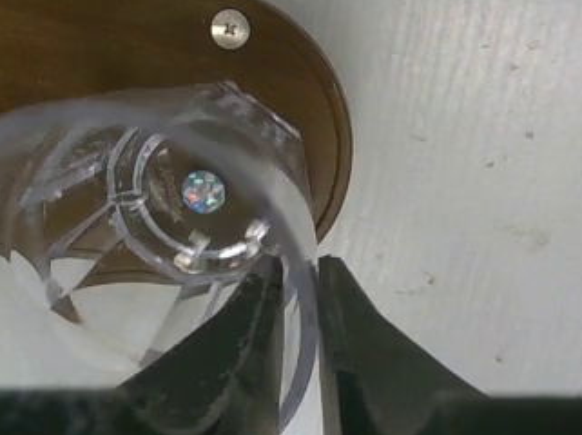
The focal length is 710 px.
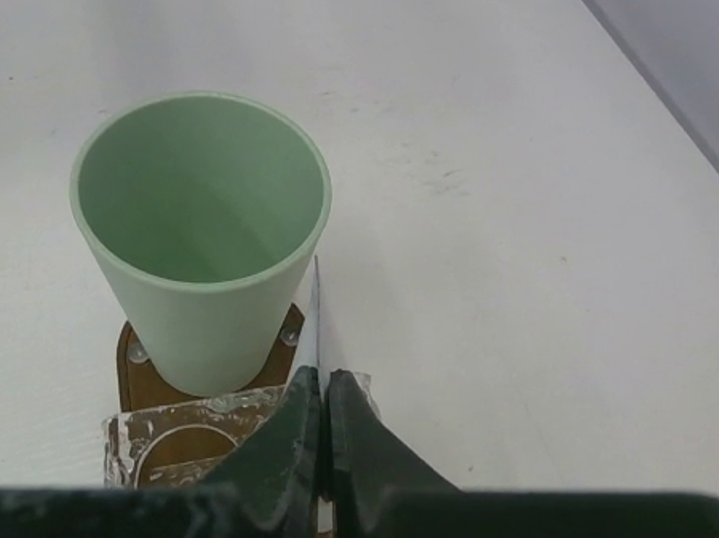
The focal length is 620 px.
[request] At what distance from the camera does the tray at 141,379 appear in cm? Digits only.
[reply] 30.3
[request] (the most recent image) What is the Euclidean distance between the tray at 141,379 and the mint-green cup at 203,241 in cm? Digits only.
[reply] 7.6
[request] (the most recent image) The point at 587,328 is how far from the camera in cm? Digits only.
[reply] 40.2
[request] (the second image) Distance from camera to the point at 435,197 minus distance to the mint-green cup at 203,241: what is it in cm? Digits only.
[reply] 14.4
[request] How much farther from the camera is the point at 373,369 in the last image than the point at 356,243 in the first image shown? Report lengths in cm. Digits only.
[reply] 10.0
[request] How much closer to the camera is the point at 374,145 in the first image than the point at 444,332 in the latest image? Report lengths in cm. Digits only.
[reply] 13.7
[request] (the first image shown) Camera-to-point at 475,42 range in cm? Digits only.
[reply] 22.8
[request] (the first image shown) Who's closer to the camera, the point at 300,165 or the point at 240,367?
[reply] point at 240,367
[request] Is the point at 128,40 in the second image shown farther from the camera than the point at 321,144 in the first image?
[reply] yes
